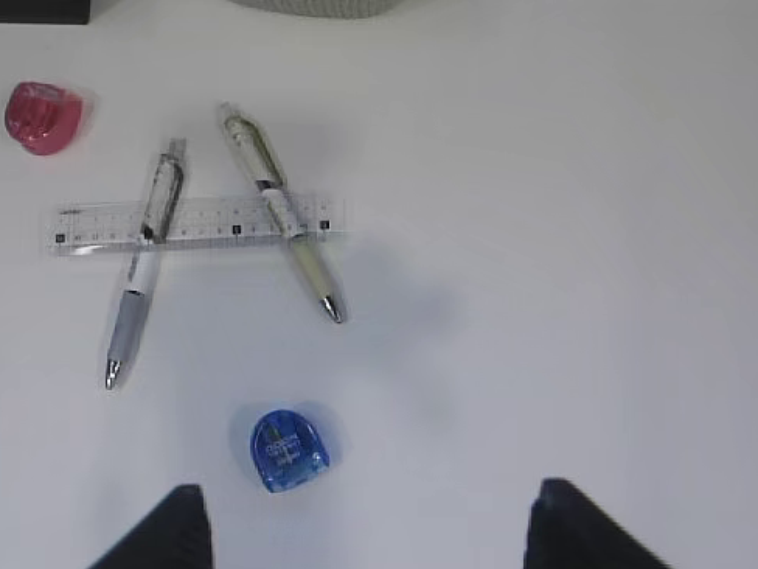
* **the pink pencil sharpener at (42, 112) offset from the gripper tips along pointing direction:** 361 mm.
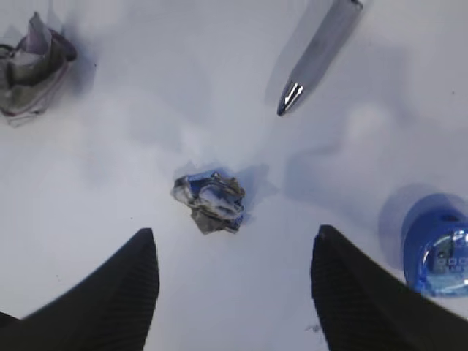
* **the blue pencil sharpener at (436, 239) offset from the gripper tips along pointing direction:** 31 mm.
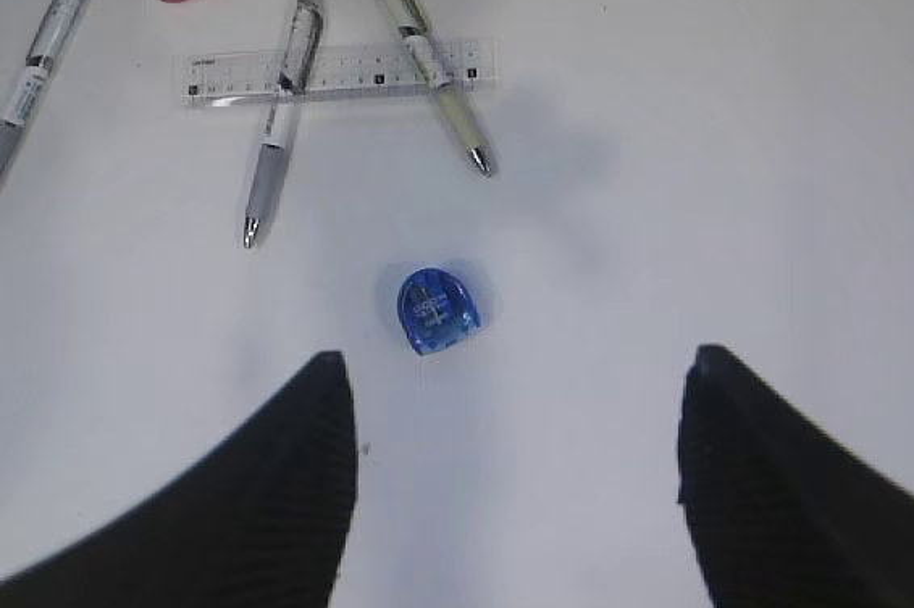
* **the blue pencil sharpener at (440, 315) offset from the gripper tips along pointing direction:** 237 mm.
